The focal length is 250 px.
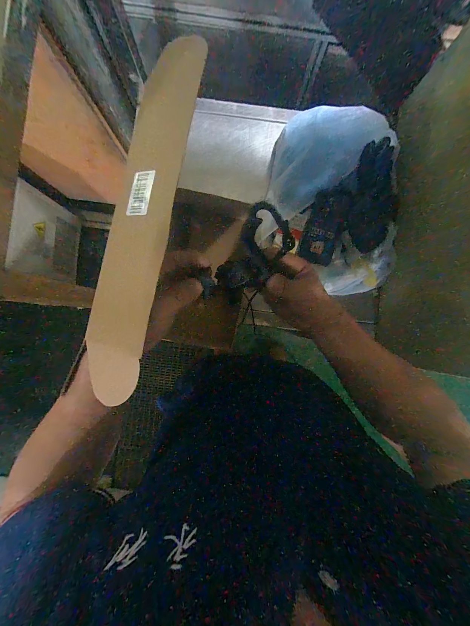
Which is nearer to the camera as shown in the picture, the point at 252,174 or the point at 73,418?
the point at 73,418

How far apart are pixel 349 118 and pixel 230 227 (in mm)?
347

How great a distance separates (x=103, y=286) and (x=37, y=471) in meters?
0.229

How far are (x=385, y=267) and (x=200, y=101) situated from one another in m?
0.603

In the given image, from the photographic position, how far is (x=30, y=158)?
82.4cm

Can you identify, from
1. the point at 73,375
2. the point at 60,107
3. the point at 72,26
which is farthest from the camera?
the point at 60,107

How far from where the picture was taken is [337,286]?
23.01 inches

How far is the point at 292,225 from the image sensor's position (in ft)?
1.886

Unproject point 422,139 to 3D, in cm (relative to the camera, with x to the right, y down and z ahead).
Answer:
(38.6, -35.8, 50.6)

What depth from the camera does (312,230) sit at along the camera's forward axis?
1.906ft

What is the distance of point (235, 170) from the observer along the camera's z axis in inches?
24.14

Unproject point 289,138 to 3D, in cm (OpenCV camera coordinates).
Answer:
(12.0, -38.6, 54.1)

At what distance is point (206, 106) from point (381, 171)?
44.1cm

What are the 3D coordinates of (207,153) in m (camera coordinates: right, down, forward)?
(-0.067, -0.394, 0.604)

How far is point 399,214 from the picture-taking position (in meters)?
0.542

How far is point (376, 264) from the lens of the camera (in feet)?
1.879

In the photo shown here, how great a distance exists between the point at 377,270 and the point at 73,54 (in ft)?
2.724

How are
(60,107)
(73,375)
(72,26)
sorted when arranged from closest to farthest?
(73,375)
(72,26)
(60,107)

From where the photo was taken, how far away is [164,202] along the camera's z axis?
25.2cm

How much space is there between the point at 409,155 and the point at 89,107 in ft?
2.574

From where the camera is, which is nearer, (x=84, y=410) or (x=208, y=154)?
(x=84, y=410)

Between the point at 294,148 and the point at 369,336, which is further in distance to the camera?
the point at 369,336

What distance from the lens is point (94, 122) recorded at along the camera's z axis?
2.202 ft
